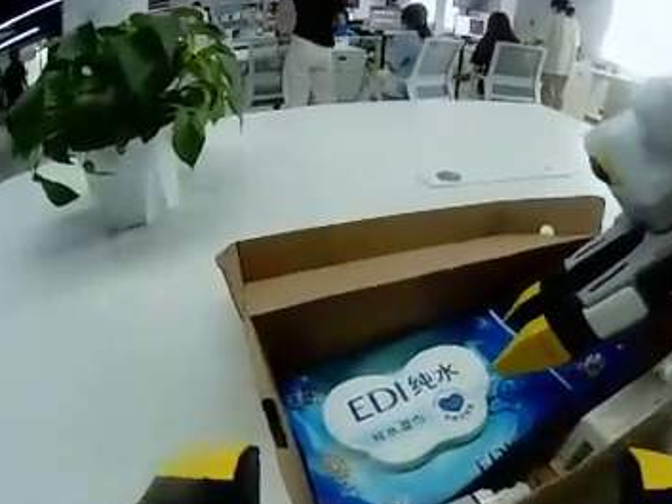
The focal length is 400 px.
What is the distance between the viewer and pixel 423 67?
2.481 metres

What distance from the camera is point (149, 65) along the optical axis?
1.271 ft

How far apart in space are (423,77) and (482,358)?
8.705 ft

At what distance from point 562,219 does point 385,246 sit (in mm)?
180

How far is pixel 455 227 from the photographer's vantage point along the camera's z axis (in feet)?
1.391

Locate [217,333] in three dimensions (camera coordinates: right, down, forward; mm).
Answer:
(-110, 72, 351)

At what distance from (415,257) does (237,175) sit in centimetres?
40.0

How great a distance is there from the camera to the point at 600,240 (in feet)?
0.741

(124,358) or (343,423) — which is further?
(124,358)

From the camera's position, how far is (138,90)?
404mm

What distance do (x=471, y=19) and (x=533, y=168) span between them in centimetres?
328.4

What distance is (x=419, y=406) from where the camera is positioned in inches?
8.98

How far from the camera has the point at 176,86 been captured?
463 mm

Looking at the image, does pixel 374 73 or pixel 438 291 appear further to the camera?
pixel 374 73

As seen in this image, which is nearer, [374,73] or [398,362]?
[398,362]

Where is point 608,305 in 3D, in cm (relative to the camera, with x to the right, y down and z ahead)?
(13.6, 2.7, 16.8)

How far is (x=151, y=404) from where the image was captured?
0.285 metres
